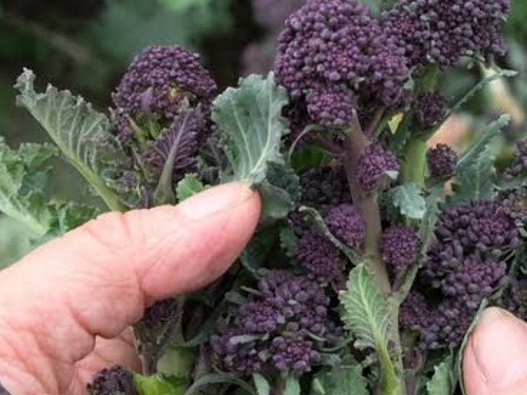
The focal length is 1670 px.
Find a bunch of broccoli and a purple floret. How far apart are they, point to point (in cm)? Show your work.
Bunch of broccoli: pixel (377, 328), depth ~ 51.1 cm
Purple floret: pixel (338, 62), depth ~ 48.9 cm
Gap in the image plane ~ 7.8 cm
Depth gap = 51.1 - 48.9 = 2.2 cm
Distance = sqrt(gap in the image plane**2 + depth gap**2) = sqrt(7.8**2 + 2.2**2) = 8.1 cm
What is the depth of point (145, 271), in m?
0.504
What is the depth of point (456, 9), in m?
0.505
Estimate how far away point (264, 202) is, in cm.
51.2
